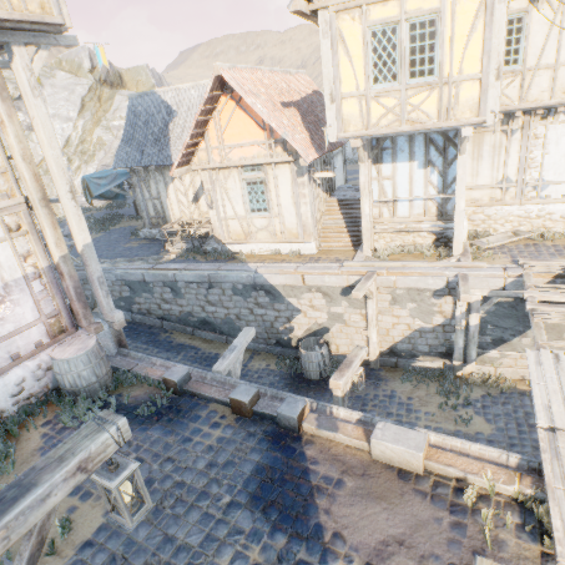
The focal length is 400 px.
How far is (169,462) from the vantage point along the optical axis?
649 cm

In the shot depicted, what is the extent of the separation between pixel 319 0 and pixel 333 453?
998 centimetres

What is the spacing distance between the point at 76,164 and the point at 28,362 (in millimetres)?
33168

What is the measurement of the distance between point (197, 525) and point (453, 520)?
335cm

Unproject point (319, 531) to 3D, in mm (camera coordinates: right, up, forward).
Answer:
(481, -3212, 5103)

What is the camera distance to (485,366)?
12127 mm

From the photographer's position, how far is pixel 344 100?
34.1ft

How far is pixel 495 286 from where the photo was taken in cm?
1098

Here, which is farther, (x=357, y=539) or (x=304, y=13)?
(x=304, y=13)

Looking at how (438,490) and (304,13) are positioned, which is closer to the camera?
(438,490)

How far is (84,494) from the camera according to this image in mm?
6113

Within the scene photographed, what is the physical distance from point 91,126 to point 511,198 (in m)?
36.6

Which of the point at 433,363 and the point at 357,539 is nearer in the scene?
the point at 357,539

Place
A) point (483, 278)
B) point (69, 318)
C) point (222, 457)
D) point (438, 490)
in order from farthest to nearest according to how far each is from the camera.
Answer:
point (483, 278)
point (69, 318)
point (222, 457)
point (438, 490)

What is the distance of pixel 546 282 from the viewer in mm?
10511

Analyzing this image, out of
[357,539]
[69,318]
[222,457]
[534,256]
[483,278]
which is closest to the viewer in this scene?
[357,539]

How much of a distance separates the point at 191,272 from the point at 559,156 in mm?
12513

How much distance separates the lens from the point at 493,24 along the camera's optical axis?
879 centimetres

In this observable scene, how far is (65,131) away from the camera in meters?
35.7

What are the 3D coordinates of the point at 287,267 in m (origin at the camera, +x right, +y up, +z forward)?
(0.16, 0.49, 13.26)

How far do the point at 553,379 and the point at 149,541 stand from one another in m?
6.72

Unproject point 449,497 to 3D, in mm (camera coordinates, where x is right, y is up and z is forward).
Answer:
(2232, -2868, 5311)

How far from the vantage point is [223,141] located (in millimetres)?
13773
